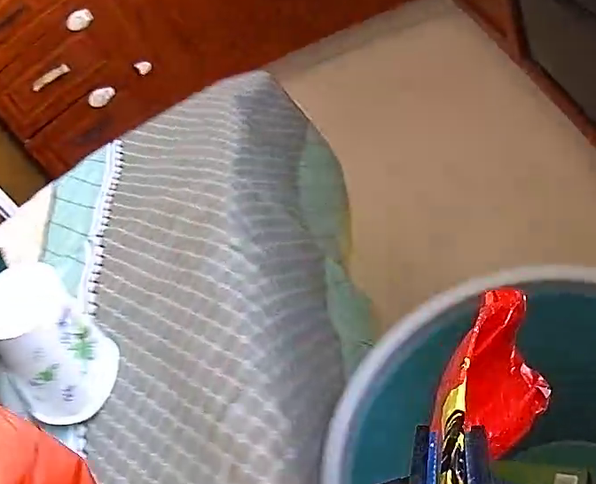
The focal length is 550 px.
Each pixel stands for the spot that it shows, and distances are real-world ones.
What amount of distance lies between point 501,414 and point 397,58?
1328 millimetres

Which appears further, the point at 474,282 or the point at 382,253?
the point at 382,253

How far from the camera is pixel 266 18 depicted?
1.359 metres

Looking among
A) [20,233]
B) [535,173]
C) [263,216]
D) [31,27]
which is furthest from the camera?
[31,27]

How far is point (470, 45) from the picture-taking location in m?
1.239

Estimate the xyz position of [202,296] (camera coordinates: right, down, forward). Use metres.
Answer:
(-0.058, 0.031, 0.324)

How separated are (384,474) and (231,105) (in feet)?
1.130

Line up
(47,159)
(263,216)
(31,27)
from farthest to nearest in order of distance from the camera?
(47,159) > (31,27) > (263,216)

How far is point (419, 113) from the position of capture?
114.8 cm

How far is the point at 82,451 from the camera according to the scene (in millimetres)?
304

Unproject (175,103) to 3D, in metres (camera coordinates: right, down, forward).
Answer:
(-0.358, -0.387, 1.483)

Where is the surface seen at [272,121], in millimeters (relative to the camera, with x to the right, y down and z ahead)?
(-29, -121, 543)

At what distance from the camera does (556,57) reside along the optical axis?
2.673 ft

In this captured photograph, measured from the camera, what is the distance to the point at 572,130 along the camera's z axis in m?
0.918

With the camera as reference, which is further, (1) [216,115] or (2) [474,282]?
(1) [216,115]

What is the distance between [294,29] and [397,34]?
28.5cm

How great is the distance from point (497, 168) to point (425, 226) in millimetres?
176

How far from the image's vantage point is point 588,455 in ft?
1.370

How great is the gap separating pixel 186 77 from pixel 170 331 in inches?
49.22

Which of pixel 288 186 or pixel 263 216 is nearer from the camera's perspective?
pixel 263 216

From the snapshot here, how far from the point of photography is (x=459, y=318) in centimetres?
31.2

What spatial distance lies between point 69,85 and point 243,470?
1.413 meters

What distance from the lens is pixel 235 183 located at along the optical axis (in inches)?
15.69
